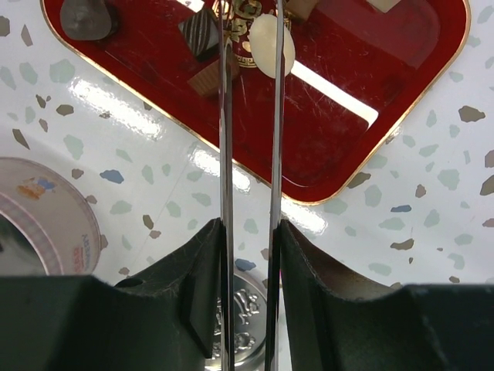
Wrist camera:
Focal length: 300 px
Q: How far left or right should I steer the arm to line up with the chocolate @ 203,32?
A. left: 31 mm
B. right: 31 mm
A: A
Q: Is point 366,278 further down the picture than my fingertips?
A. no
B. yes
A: B
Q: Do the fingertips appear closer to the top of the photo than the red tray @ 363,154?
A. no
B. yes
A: A
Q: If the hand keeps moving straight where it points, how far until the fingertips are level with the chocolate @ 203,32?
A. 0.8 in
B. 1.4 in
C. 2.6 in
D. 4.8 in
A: D
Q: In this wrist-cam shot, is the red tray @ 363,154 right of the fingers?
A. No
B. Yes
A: B
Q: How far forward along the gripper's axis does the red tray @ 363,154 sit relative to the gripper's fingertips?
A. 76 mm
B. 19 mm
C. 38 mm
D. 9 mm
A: A
